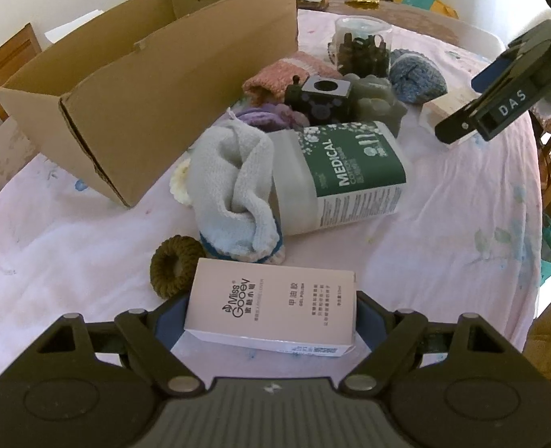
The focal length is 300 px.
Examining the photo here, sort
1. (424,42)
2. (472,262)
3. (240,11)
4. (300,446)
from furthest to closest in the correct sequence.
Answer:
(424,42) > (240,11) > (472,262) > (300,446)

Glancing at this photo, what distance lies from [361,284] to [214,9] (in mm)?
223

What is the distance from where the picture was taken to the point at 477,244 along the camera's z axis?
16.9cm

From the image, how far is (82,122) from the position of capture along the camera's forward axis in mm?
145

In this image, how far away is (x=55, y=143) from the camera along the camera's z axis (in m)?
0.194

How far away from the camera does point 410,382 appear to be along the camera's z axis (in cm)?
5.6

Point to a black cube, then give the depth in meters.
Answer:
(323,98), 0.195 meters

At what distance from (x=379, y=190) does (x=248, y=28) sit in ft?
0.636

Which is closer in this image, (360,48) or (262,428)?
(262,428)

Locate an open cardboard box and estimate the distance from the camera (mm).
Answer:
(146, 73), 168 mm

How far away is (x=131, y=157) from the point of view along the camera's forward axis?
19.2 centimetres

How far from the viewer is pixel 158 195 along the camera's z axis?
0.217m

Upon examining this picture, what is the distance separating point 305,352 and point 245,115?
0.160 m

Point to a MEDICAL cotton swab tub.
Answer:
(339, 174)

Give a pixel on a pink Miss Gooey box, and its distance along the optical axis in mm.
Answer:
(275, 307), 130 mm

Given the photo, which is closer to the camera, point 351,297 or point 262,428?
point 262,428

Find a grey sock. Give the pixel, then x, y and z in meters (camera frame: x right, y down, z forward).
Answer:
[235, 186], at (-0.019, -0.018, 0.143)

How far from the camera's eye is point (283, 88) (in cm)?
22.6

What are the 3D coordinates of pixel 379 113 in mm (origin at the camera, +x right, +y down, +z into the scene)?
(74, -79, 195)

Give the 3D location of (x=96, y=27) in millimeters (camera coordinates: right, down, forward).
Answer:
(-228, -252, 272)

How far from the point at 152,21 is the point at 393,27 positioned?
37.4cm

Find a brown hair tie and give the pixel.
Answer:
[174, 265]

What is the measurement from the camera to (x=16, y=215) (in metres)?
0.221
